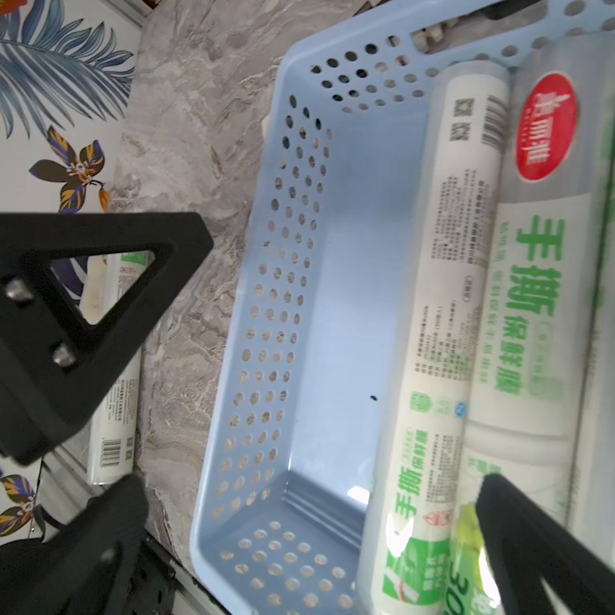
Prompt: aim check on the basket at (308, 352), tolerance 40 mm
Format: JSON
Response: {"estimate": false}

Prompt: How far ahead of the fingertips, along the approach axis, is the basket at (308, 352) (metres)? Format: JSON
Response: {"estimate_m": 0.186}

